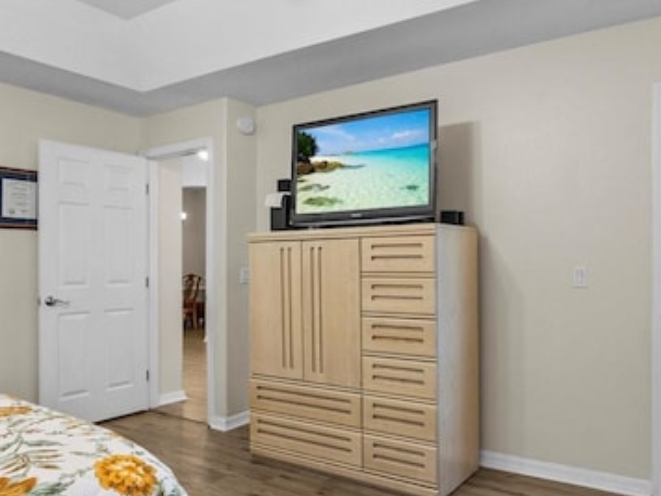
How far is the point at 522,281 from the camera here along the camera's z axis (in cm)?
287

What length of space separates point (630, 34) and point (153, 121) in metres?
3.61

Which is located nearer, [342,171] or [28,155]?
[342,171]

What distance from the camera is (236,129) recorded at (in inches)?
161

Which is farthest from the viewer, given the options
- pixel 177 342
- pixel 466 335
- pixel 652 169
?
pixel 177 342

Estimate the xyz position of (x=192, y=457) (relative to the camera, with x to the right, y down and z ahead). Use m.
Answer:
(-0.81, 1.28, 3.51)

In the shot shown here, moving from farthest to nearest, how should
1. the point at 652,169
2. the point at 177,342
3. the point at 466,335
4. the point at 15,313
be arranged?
the point at 177,342 > the point at 15,313 > the point at 466,335 > the point at 652,169

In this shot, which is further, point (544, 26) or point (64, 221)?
point (64, 221)

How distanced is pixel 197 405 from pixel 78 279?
4.60 feet

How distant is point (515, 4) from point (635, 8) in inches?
23.1

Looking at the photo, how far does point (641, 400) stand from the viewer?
2.47 metres

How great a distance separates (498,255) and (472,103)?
0.91 meters

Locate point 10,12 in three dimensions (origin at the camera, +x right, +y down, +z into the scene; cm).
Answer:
(-176, -133, 335)

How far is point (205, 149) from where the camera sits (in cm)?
422

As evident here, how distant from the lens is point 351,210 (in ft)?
10.4

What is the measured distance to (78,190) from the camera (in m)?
4.21

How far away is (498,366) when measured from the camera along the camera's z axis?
2961mm

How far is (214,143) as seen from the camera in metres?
4.13

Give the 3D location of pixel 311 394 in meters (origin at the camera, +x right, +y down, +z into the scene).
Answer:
(-0.09, 0.84, 3.17)

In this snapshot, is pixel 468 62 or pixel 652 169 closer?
pixel 652 169

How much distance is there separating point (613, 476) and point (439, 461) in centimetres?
89

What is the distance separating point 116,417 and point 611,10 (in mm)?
4289

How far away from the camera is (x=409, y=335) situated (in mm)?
2749
